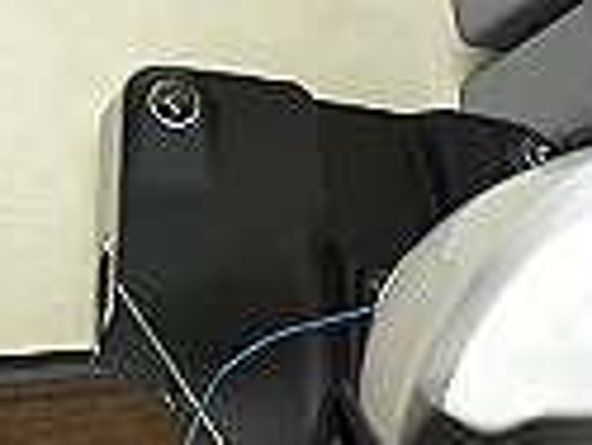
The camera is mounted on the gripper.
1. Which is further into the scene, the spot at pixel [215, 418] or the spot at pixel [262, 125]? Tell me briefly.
Farther: the spot at pixel [262, 125]
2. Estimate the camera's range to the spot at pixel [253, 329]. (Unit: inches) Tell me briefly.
Approximately 16.6in.
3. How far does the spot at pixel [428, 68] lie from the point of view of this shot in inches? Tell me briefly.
Depth: 38.1in.
